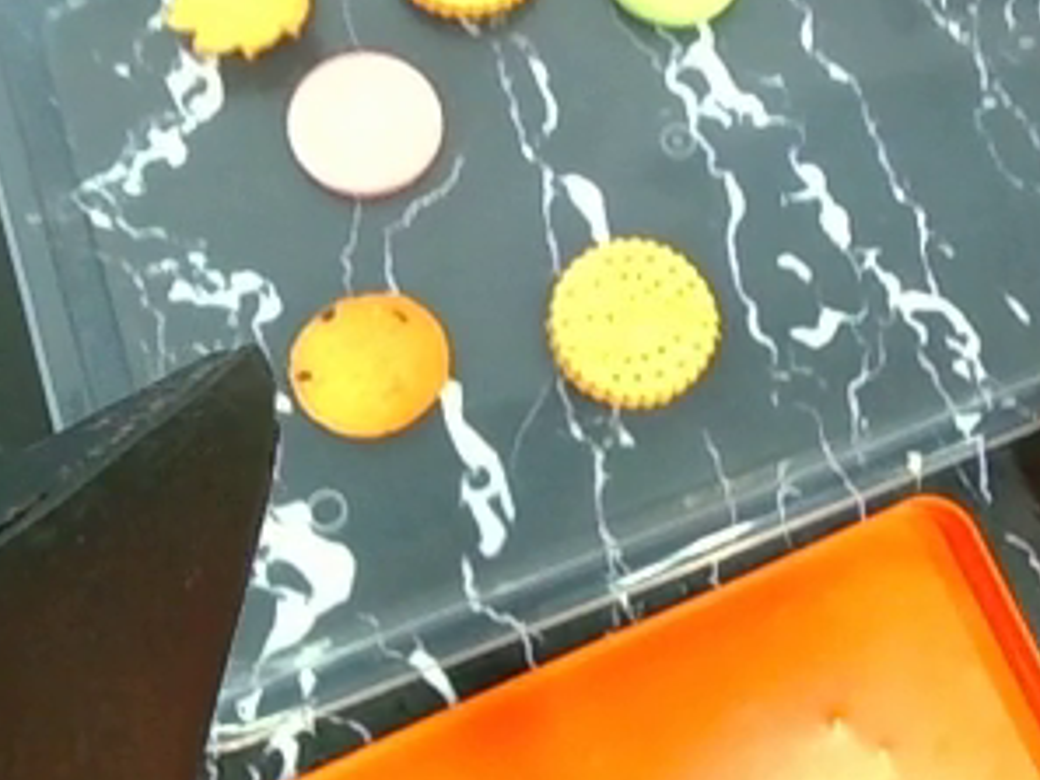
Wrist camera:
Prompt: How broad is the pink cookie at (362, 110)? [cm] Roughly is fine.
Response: ~4 centimeters

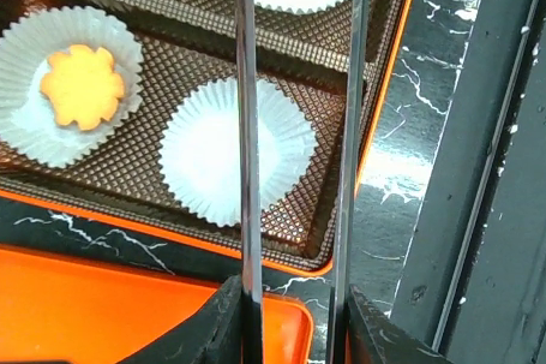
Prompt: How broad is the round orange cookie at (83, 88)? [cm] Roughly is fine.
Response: ~4 centimeters

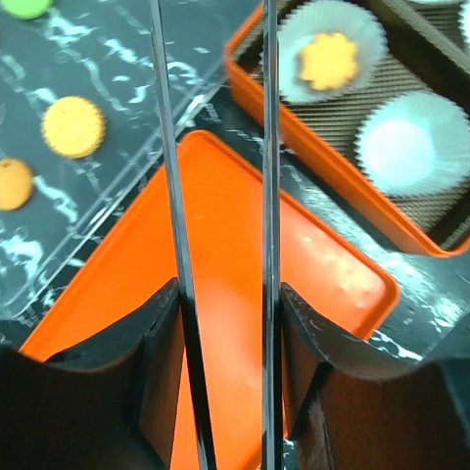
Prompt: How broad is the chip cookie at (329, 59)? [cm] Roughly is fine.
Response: ~4 centimeters

